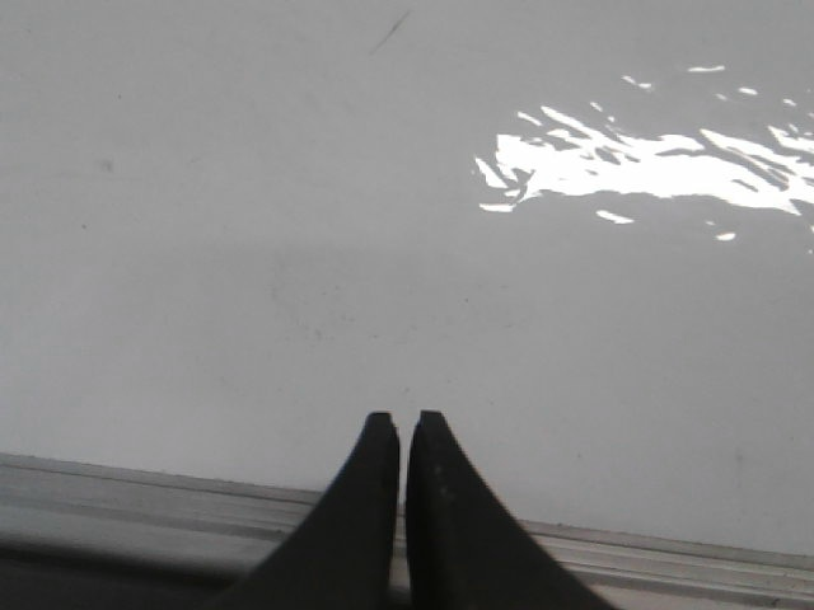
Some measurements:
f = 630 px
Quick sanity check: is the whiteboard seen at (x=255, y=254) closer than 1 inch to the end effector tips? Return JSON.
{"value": false}
